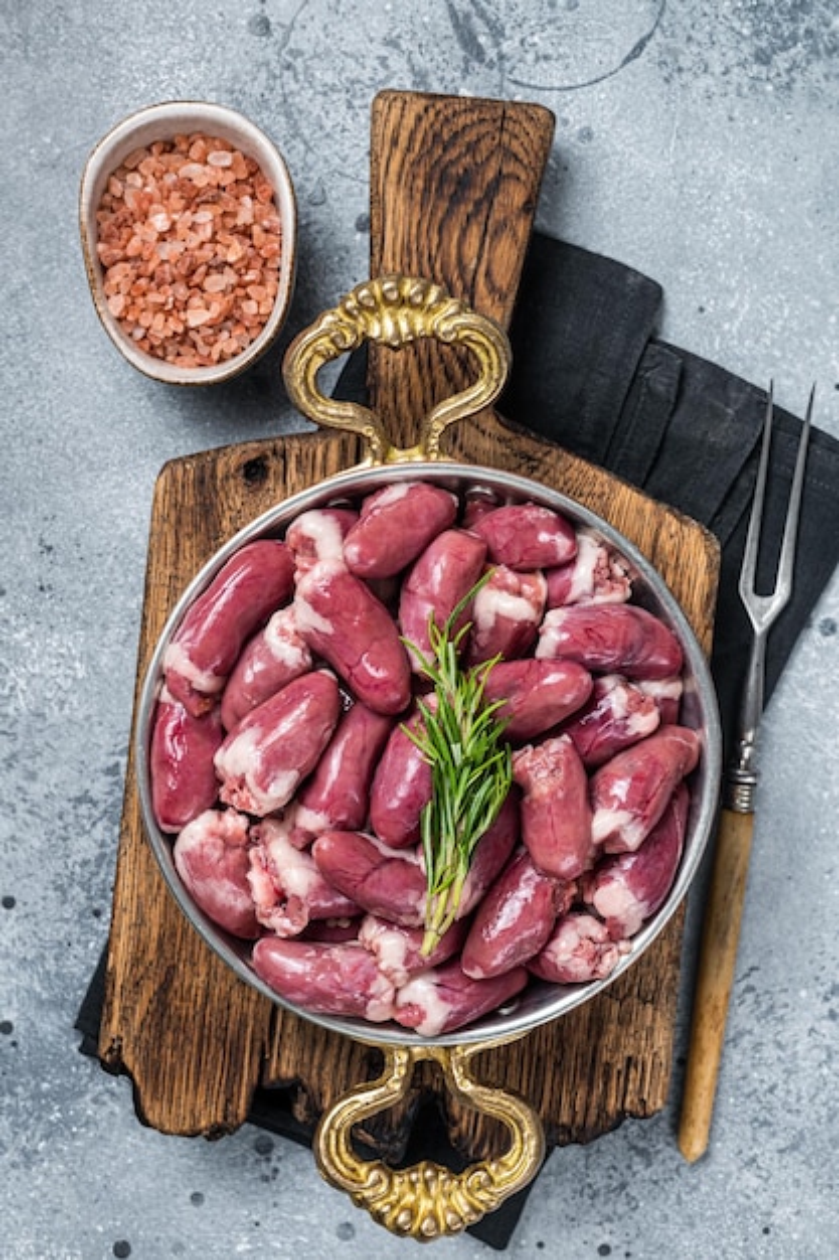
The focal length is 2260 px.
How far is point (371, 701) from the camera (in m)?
0.68
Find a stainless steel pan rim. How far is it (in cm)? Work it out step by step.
Pixel: (642, 594)
Edges: (393, 465), (522, 1033)
Size in the image = √((522 - 393)² + (1033 - 465)²) = 582 px
Actual size ≈ 17.8 cm
Depth = focal length · actual size / size in the image = 2260 · 17.8 / 582 = 69.1 cm
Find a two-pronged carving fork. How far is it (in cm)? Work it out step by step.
Pixel: (739, 814)
Edges: (691, 1158), (811, 391)
Size in the image = √((811 - 691)² + (1158 - 391)²) = 776 px
Actual size ≈ 26.6 cm
Depth = focal length · actual size / size in the image = 2260 · 26.6 / 776 = 77.5 cm
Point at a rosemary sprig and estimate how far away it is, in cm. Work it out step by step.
Pixel: (455, 767)
Edges: (427, 953), (487, 574)
Size in the image = √((487 - 427)² + (953 - 574)²) = 384 px
Actual size ≈ 11.1 cm
Depth = focal length · actual size / size in the image = 2260 · 11.1 / 384 = 65.3 cm
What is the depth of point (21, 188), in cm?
80.2
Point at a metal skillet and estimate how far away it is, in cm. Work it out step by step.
Pixel: (540, 1001)
Edges: (403, 276), (443, 1234)
Size in the image = √((443 - 403)² + (1234 - 276)²) = 959 px
Actual size ≈ 29.4 cm
Depth = focal length · actual size / size in the image = 2260 · 29.4 / 959 = 69.3 cm
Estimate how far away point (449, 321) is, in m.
0.70
